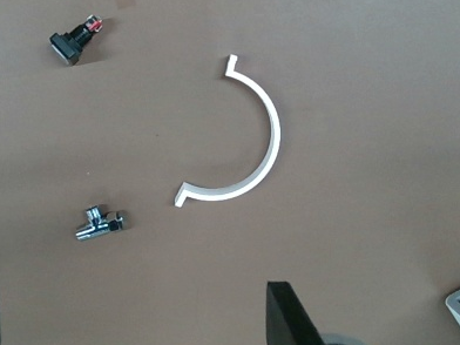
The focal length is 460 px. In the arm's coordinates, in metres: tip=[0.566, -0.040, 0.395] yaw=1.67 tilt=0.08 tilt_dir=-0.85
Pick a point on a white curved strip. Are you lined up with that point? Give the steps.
White curved strip: pixel (210, 194)
Spot straight below the gripper: (176, 129)
Offset right in the picture ≈ 0.042 m
Offset up in the picture ≈ -0.077 m
Picture right, in the arm's axes = (cos(yaw), sin(yaw)) = (cos(1.67), sin(1.67)) = (-0.099, 0.995)
Picture up, in the arm's axes = (-sin(yaw), cos(yaw)) = (-0.995, -0.099)
Move = offset right × picture right + offset up × picture up = 0.042 × (-0.099, 0.995) + (-0.077) × (-0.995, -0.099) = (0.072, 0.049) m
Target = tip + move = (0.566, -0.040) + (0.072, 0.049) = (0.638, 0.009) m
Length of the move = √(0.072² + 0.049²) = 0.087 m
Lined up (within 0.02 m)? 0.087 ≥ 0.02, so no
